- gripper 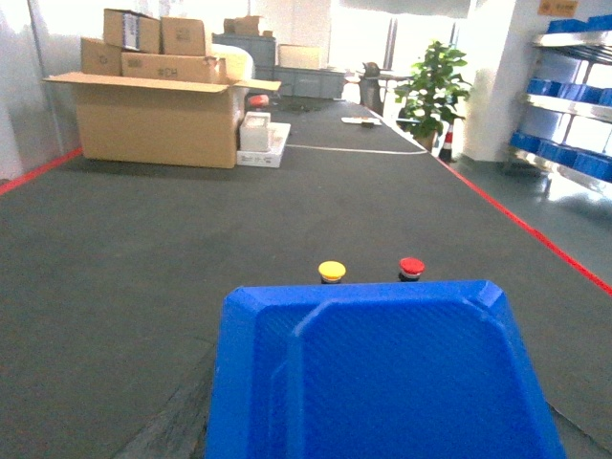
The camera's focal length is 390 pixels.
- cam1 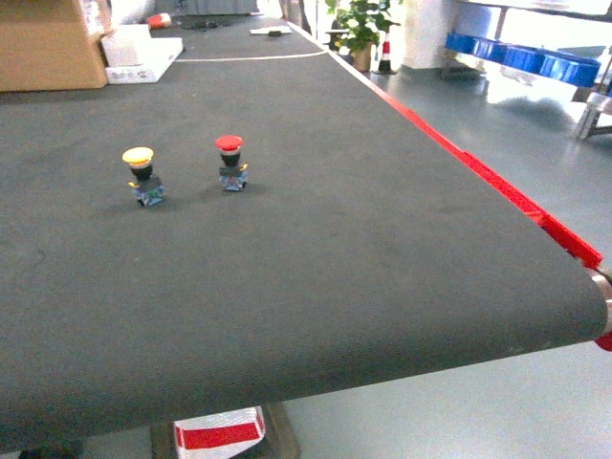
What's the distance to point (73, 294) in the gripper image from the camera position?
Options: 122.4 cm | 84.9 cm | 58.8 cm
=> 58.8 cm
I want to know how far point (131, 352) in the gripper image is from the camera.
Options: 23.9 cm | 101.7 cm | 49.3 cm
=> 49.3 cm
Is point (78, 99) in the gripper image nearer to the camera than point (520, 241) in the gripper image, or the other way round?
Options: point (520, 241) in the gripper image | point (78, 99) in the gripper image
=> point (520, 241) in the gripper image
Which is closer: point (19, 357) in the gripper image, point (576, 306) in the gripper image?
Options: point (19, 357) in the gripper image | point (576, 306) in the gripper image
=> point (19, 357) in the gripper image
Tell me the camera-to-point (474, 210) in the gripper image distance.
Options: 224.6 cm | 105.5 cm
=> 105.5 cm
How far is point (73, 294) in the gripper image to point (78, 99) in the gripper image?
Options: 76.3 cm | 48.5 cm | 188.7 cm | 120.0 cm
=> 76.3 cm
